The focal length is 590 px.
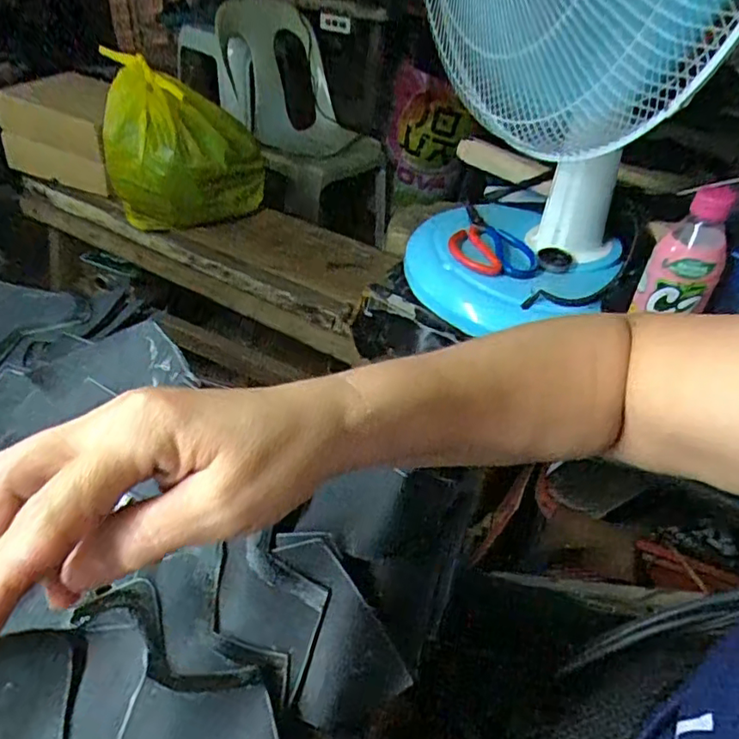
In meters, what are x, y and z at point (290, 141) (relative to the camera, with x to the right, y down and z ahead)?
(-0.324, -0.931, 2.396)

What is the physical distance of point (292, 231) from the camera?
1.157 m

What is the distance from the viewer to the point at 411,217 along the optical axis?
4.585 ft

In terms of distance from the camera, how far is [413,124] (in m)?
2.179

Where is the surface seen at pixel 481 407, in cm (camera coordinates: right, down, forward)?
(5.4, 1.8, 28.0)

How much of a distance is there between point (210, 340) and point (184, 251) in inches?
12.45

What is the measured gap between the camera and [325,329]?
3.360 ft

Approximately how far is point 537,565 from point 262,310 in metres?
0.652

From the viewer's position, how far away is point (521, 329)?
0.311m

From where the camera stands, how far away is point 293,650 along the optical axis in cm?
28.2

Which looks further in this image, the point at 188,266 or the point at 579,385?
the point at 188,266

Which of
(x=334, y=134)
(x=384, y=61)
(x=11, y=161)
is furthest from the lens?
(x=334, y=134)

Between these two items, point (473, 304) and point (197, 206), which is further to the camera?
point (197, 206)

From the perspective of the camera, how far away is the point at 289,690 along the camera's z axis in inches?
10.72

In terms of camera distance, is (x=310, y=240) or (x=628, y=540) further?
(x=310, y=240)

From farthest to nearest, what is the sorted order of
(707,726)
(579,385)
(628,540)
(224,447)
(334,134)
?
(334,134) → (628,540) → (579,385) → (707,726) → (224,447)

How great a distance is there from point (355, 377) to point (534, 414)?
0.346 feet

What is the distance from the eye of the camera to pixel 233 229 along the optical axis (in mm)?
1178

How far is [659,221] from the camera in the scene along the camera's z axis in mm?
730

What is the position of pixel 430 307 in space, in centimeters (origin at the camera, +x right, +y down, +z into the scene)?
(7.0, -7.2, 67.8)

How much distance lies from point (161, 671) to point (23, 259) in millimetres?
1987

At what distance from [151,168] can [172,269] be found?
20.4 centimetres

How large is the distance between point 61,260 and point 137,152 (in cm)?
55.2
